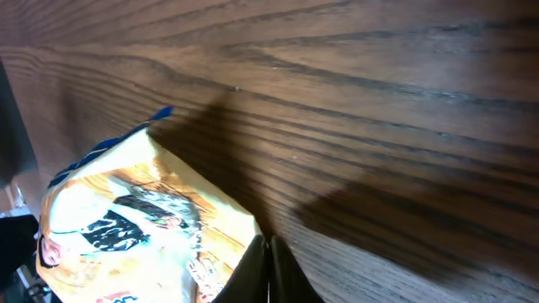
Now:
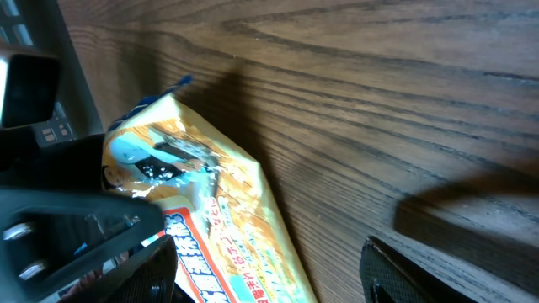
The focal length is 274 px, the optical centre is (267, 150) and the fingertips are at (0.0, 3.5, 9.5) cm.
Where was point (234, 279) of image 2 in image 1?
out of view
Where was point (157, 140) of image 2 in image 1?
[119, 194]
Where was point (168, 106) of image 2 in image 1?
[140, 147]
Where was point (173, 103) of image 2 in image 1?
[147, 144]
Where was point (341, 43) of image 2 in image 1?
[408, 76]
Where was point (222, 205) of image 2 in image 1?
[211, 272]
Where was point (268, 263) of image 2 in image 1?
out of view
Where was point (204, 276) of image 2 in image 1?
out of view
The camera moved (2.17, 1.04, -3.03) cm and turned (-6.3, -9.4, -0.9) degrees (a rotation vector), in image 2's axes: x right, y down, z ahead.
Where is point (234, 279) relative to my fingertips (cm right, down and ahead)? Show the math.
Same point in image 1: out of view, so can't triangulate
Depth ≈ 16.6 cm
Right of the camera = (x - centre x) · depth / focal length = (234 - 267) · 16.6 / 274 = -2.0 cm
Down from the camera = (y - centre y) · depth / focal length = (279 - 150) · 16.6 / 274 = 7.8 cm
From the fingertips = (right, down, depth) - fingertips = (-2.0, 7.8, 16.6) - (0.0, 3.5, 9.5) = (-2.0, 4.3, 7.1) cm
Between the fingers? no
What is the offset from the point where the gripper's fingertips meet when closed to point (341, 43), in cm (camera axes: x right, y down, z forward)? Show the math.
Same point in image 1: (408, 76)
Lens distortion: small
Corrected for the turn = (408, 76) rotated by (6.3, 9.4, 0.9) degrees = (480, 35)
Shift in x = 480 - 341 = 139 px
Pixels from centre = 480 - 267 = 213 px
Depth = (focal length · move right - pixels from centre · move ahead) / shift = (274 · 2.17 - 213 · (-3.03)) / 139 = (594.58 - (-645.39)) / 139 = 1239.97 / 139 = 8.9 cm
Right of the camera = (x - centre x) · depth / focal length = (341 - 267) · 8.9 / 274 = 2.4 cm
Down from the camera = (y - centre y) · depth / focal length = (43 - 150) · 8.9 / 274 = -3.5 cm
From the fingertips = (right, down, depth) - fingertips = (2.4, -3.5, 8.9) - (0.0, 3.5, 9.5) = (2.4, -7.0, -0.6) cm
Between the fingers? no
